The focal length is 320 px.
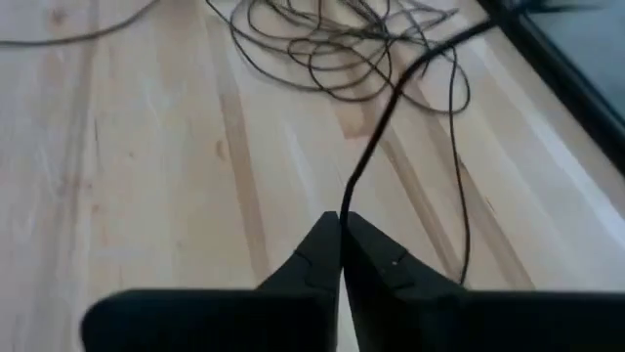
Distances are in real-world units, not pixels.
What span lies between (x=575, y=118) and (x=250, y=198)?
30.7cm

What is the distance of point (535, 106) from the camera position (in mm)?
293

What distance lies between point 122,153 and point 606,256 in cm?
34.8

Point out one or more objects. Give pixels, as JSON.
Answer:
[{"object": "cords", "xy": [356, 172]}]

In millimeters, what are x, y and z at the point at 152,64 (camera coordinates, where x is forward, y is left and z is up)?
(257, 130, 90)

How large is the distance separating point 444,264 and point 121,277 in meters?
0.196

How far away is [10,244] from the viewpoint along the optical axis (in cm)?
17.6

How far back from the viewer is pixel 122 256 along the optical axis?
0.181m

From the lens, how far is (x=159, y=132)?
0.225 metres

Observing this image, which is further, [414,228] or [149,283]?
[414,228]

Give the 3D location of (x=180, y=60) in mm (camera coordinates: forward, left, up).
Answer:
(263, 110, 95)

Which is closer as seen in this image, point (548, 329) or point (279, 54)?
point (548, 329)

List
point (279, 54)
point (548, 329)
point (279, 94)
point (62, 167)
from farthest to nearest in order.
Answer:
point (279, 54) → point (279, 94) → point (62, 167) → point (548, 329)

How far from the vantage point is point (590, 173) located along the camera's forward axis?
0.261 m

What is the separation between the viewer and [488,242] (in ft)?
0.711

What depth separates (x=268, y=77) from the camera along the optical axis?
26.6 centimetres

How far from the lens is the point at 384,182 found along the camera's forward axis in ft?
0.753

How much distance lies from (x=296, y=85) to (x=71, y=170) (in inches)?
6.77
